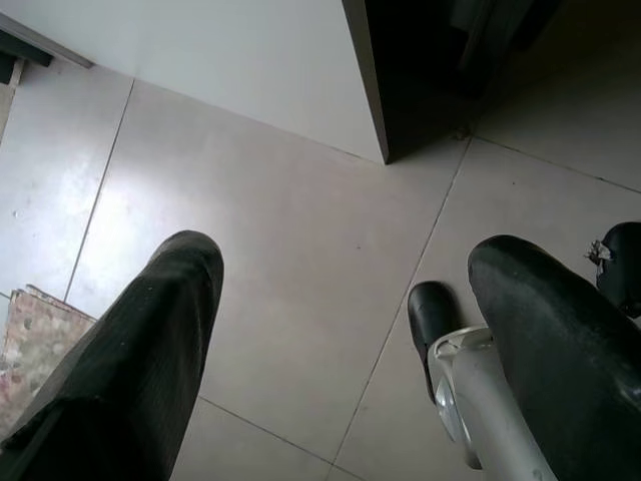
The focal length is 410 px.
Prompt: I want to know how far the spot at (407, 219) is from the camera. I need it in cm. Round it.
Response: Around 65cm.

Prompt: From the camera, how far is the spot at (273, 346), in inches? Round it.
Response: Around 28in.

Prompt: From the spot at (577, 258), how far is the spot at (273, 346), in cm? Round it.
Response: Around 50cm.

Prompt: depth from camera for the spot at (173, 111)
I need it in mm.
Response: Around 715mm.

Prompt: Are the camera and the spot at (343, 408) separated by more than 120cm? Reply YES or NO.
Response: NO.

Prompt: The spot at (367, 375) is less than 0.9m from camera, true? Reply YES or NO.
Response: YES.

